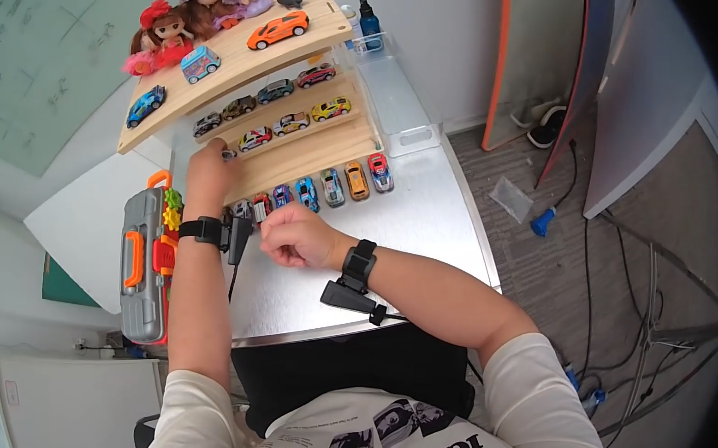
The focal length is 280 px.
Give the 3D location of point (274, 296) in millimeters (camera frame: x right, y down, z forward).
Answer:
(-132, 115, 424)

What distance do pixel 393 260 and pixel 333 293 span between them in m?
0.086

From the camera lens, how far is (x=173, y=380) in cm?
24.7

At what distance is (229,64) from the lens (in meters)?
0.253

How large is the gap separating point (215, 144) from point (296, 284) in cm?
26.1

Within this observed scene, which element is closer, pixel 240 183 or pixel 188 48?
pixel 188 48

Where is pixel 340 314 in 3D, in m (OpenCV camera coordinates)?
(-0.025, 0.132, 0.396)

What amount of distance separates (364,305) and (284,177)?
266 mm

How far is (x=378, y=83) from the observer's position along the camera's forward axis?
542 millimetres

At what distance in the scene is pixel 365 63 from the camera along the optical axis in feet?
1.860

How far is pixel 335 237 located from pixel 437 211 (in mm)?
167

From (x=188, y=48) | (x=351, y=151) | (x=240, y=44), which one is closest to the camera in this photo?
(x=240, y=44)

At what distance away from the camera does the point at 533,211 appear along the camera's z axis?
1.074 m

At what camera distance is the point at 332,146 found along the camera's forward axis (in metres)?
0.480

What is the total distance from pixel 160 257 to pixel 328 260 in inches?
10.52

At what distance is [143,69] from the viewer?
0.910ft

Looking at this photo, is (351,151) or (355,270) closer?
(355,270)

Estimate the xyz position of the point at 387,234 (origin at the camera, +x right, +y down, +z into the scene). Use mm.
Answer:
(43, 15, 422)

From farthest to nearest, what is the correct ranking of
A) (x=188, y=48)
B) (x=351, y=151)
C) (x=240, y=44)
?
(x=351, y=151) > (x=188, y=48) > (x=240, y=44)

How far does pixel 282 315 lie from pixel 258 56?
14.24 inches

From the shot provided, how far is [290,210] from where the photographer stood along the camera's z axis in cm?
35.3

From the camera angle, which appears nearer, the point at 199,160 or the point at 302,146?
the point at 199,160

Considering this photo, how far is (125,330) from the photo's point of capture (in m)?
0.307
